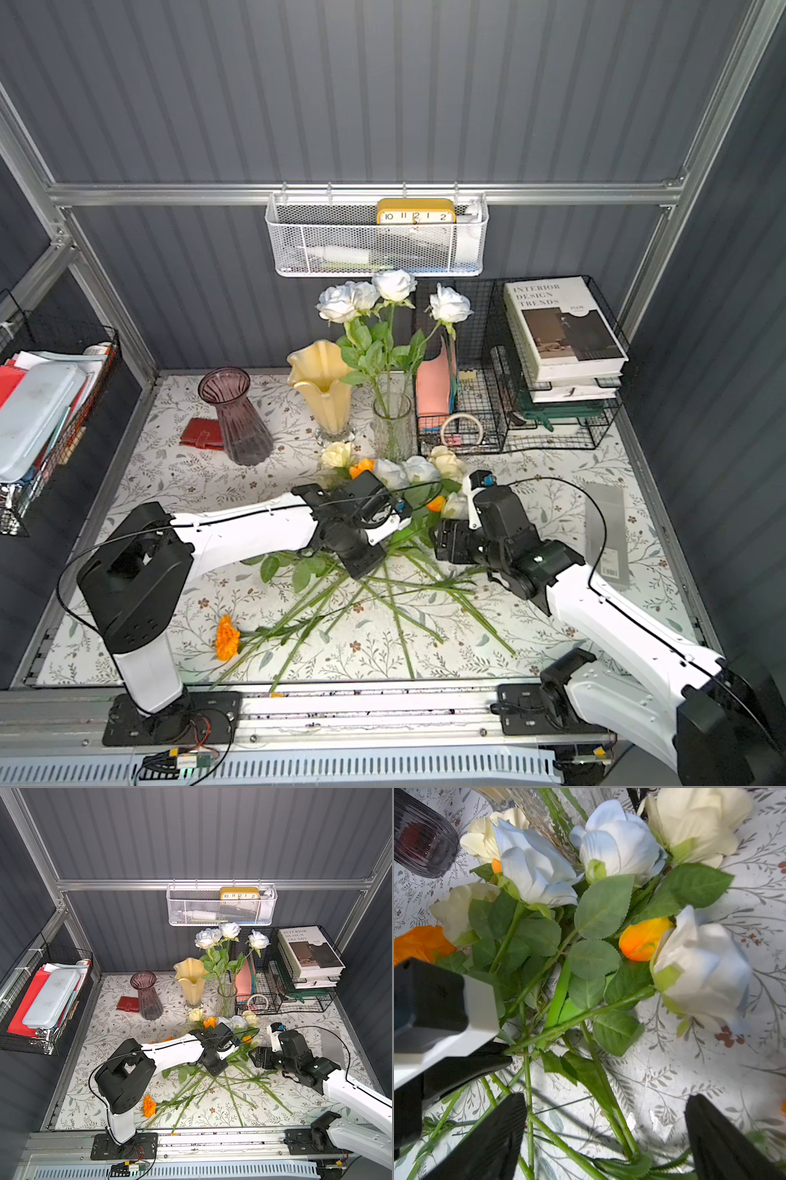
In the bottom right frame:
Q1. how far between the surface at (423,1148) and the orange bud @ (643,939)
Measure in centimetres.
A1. 34.0 centimeters

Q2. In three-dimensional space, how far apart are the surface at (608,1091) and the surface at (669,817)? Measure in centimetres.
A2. 20.4 centimeters

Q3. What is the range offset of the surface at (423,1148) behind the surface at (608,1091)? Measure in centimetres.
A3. 10.3 centimeters

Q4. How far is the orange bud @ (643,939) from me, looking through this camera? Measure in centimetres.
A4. 16.7 centimeters

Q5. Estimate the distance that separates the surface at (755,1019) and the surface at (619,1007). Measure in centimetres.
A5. 9.8 centimeters

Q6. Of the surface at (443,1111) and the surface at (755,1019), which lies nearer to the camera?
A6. the surface at (755,1019)

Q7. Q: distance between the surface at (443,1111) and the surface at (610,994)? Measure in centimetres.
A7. 26.7 centimeters

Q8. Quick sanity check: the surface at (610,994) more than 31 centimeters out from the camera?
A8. no

